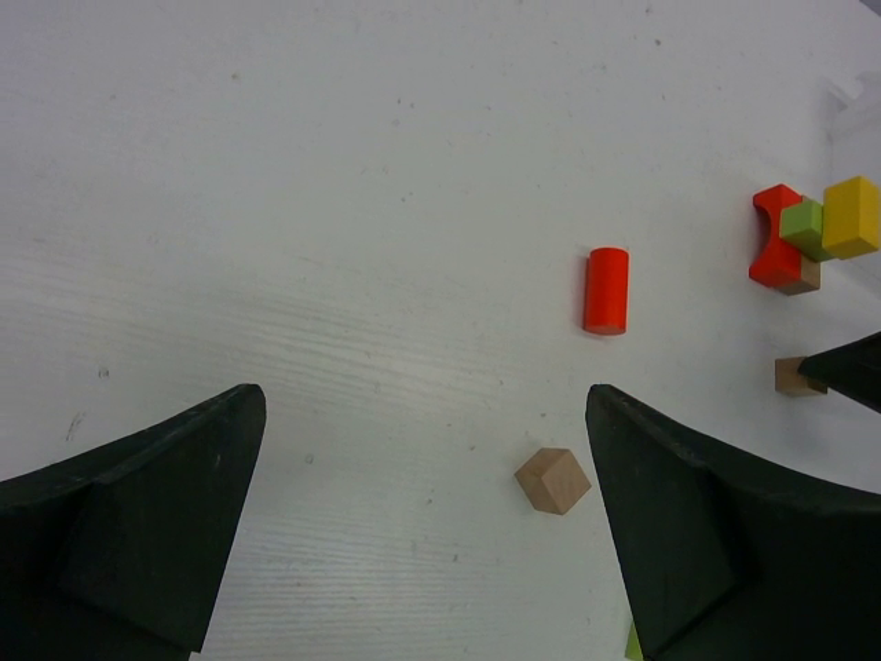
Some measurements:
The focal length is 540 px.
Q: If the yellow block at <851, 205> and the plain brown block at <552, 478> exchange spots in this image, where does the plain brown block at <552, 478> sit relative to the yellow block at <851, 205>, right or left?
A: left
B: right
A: B
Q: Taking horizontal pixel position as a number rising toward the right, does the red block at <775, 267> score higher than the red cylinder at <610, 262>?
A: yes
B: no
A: A
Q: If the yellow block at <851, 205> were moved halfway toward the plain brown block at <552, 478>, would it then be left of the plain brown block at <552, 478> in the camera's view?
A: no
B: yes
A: A
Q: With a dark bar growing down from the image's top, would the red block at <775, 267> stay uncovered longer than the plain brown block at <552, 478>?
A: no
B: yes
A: A
